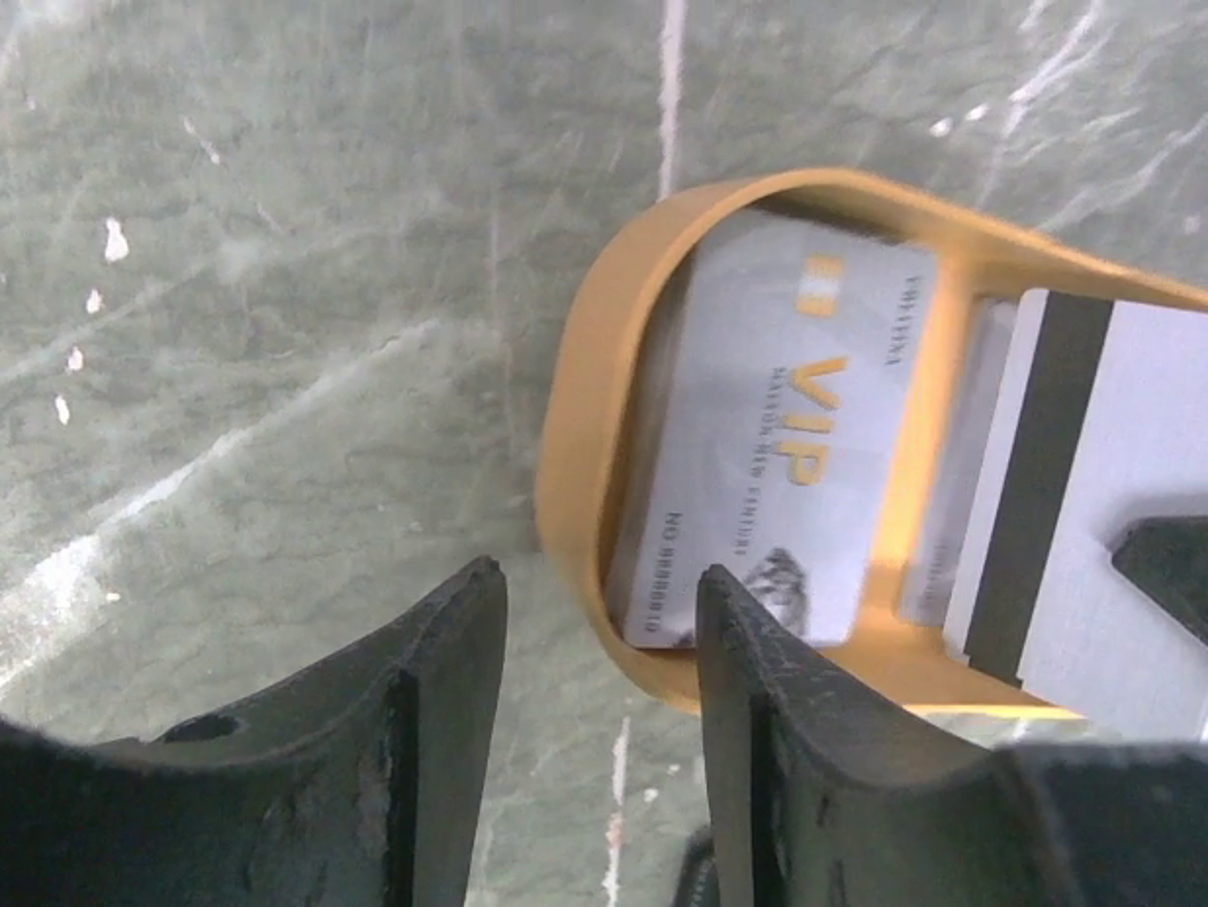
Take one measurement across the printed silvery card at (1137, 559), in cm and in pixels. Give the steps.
True size ≈ 8.5 cm
Endpoints: (1097, 721), (1199, 314)
Size in pixels = √((1199 − 1097)² + (721 − 314)²) = 420 px
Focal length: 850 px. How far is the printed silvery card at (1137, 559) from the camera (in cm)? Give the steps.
Depth = focal length × true size ÷ size in pixels = 850 × 8.5 ÷ 420 = 17.2 cm
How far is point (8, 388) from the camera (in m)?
0.141
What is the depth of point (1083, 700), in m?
0.180
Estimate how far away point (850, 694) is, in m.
0.088
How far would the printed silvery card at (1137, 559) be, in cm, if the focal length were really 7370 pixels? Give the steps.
Depth = focal length × true size ÷ size in pixels = 7370 × 8.5 ÷ 420 = 149.2 cm
